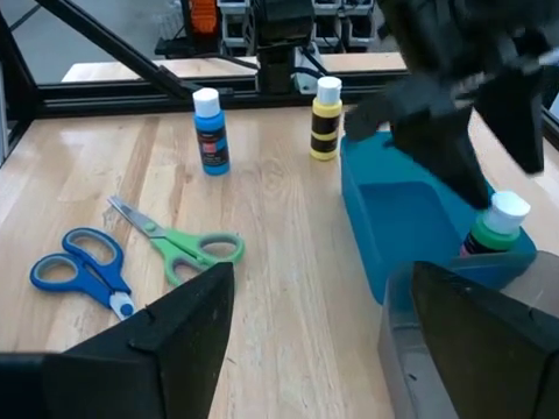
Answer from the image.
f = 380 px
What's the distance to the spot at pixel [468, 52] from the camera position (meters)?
0.229 meters
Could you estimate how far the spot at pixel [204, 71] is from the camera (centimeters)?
64.2 centimeters
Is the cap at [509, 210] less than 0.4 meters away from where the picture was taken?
yes
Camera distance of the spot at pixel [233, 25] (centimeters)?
223.2 centimeters
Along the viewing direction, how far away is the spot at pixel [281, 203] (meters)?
0.428 meters
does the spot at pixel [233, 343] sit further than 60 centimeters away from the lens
no
